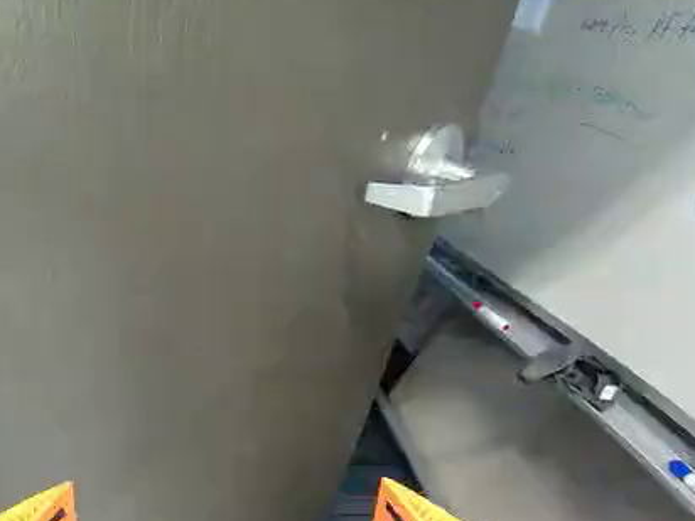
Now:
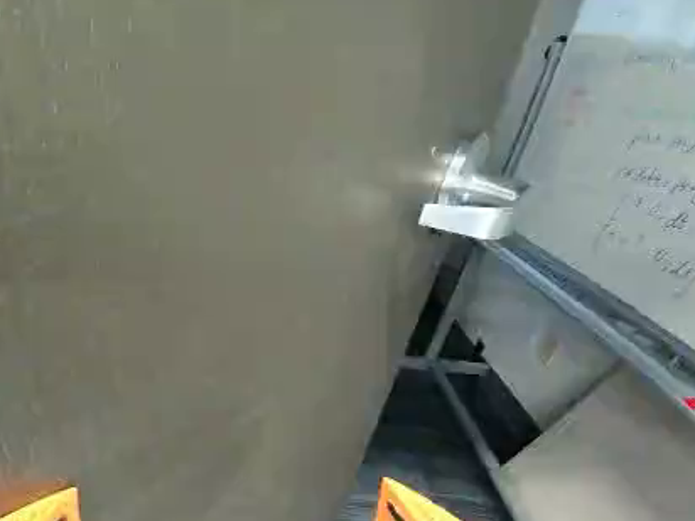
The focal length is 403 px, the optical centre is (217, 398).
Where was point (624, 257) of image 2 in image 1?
hidden
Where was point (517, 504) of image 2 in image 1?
[401, 423]
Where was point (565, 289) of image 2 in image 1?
hidden
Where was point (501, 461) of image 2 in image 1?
[395, 394]
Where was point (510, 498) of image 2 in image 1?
[396, 418]
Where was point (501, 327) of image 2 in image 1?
hidden
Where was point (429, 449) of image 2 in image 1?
hidden
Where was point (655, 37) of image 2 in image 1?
hidden
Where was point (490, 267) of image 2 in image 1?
hidden
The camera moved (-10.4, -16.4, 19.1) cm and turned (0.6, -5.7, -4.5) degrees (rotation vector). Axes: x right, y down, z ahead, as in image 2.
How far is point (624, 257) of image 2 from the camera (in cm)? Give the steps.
In image 1: hidden, so can't triangulate
Estimated depth ≈ 90.2 cm
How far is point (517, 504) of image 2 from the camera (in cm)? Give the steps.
In image 1: (401, 423)
Lens distortion: small
Corrected for the turn = (401, 423) rotated by (-0.6, 5.7, 4.5) degrees = (449, 445)
Shift in x = 449 − 517 = -68 px
Pixels from centre = 449 − 217 = 232 px
Depth = (focal length × move right − pixels from centre × move ahead) ÷ shift = (403 × (-10.4) − 232 × 19.1) ÷ (-68) = (-4191.2 − 4431.2) ÷ (-68) = -8622.4 ÷ (-68) = 126.8 cm
